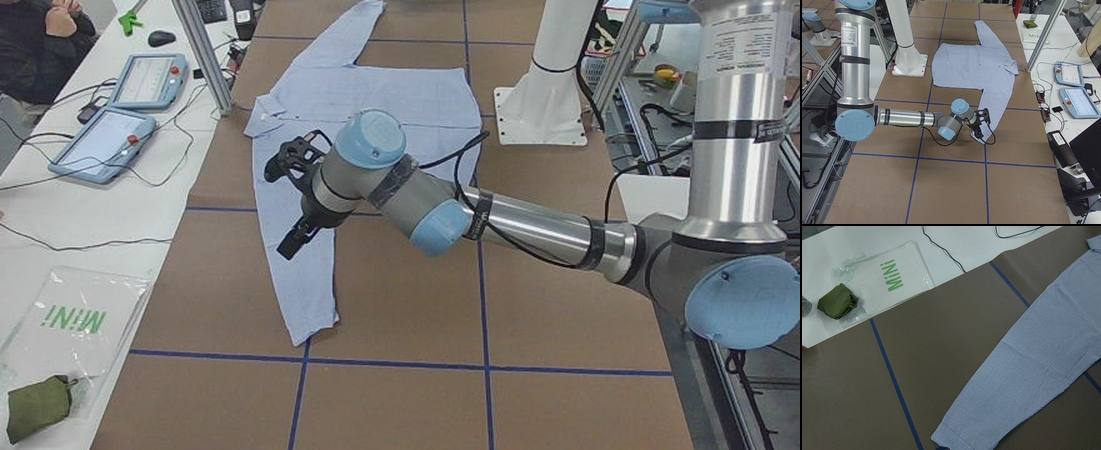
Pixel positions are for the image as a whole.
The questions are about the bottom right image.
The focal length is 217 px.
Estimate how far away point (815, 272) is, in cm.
89.9
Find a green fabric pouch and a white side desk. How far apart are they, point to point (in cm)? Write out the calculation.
Green fabric pouch: at (837, 300), depth ≈ 75.7 cm
White side desk: at (965, 244), depth ≈ 87.1 cm
Gap across the image ≈ 51.5 cm
Depth gap = 87.1 − 75.7 = 11.4 cm
Total distance = √(gap across the image² + depth gap²) = √(51.5² + 11.4²) = 52.7 cm
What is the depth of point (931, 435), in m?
0.468
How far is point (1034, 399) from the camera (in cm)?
47.9
